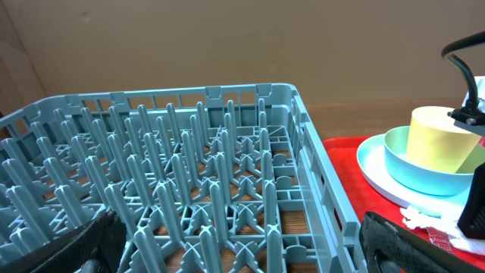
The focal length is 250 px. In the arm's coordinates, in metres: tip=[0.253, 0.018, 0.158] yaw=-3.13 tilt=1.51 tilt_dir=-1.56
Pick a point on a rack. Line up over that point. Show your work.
Rack: at (227, 182)
Spot straight below the gripper: below the image
Gap right in the image ≈ -0.025 m
Gap up in the image ≈ 0.166 m
Image right, in the arm's axes = (cos(yaw), sin(yaw)) = (cos(-3.13), sin(-3.13)) = (-1.000, -0.012)
Image up, in the arm's axes = (-sin(yaw), cos(yaw)) = (0.012, -1.000)
Move = gap right × image right + gap up × image up = -0.025 × (-1.000, -0.012) + 0.166 × (0.012, -1.000) = (0.027, -0.166) m
Target = tip + move = (0.253, 0.018) + (0.027, -0.166) = (0.280, -0.148) m
Distance to move = √(0.027² + (-0.166)²) = 0.168 m
Already lined up (within 0.02 m)? 0.168 ≥ 0.02, so no
